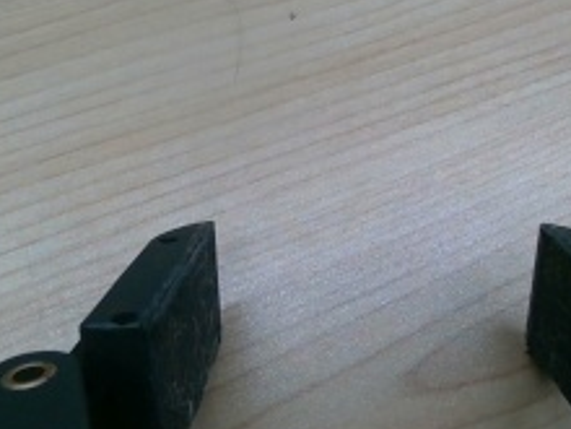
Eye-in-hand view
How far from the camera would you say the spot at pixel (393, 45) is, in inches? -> Approximately 6.9 in.
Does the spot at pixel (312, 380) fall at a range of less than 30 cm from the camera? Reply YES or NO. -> YES
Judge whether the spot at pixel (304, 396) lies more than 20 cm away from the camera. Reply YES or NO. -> NO
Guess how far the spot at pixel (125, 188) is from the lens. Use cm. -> 14.9 cm or so.
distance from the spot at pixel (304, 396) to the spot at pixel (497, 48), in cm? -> About 12.2 cm.
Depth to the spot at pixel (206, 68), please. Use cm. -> I'd estimate 17.1 cm.
